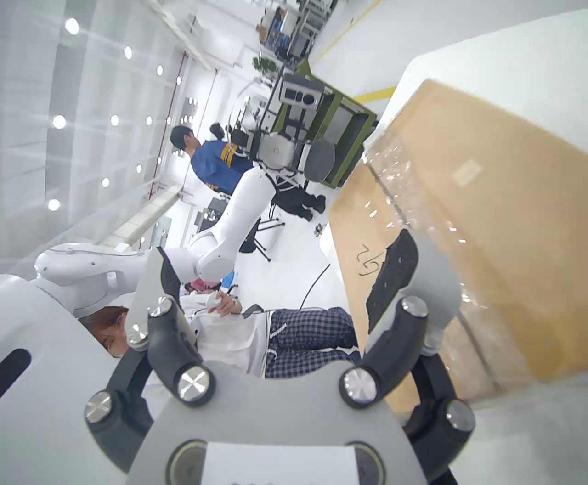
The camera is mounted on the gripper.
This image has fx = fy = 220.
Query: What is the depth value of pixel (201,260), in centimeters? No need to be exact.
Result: 52cm.
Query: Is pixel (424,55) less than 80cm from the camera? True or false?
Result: True.
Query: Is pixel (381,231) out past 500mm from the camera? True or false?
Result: False.
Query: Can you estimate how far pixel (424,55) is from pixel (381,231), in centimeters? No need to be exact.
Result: 55cm.
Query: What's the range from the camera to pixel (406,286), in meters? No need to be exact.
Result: 0.08m.
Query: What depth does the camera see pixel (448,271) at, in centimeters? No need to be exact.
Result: 8cm.
